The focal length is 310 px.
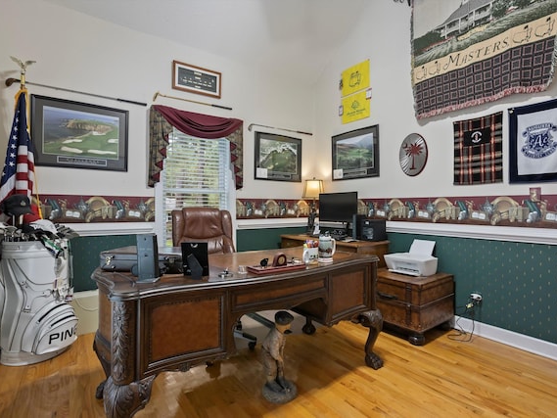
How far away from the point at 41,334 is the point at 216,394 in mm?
1487

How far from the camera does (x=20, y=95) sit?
267 cm

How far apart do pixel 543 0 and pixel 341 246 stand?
272 centimetres

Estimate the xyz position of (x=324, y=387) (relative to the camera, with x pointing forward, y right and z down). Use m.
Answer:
(2.05, 0.31, 1.18)

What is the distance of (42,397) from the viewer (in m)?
1.97

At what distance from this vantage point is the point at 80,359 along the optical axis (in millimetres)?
2481

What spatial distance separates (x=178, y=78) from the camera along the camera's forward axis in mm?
3675

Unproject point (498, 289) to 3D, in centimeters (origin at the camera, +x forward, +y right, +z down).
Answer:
(276, 200, 73)

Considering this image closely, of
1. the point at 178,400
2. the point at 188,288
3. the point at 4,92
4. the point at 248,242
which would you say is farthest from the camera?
the point at 248,242

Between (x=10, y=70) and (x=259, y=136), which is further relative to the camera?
(x=259, y=136)

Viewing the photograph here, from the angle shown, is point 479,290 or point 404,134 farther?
point 404,134

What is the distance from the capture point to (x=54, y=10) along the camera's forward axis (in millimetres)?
2969

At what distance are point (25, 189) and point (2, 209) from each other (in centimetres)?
22

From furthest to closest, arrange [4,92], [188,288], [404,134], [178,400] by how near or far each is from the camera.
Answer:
[404,134] → [4,92] → [178,400] → [188,288]

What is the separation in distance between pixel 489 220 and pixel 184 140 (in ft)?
11.0

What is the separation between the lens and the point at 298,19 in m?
3.93

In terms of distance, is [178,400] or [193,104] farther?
[193,104]

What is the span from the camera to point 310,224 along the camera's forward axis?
174 inches

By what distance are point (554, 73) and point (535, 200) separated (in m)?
1.00

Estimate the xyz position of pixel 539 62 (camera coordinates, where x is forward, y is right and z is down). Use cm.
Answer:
(244, 210, -118)

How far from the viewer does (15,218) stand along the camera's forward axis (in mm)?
2599

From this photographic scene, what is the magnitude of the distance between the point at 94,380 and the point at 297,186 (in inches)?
131

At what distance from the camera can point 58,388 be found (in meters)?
2.08
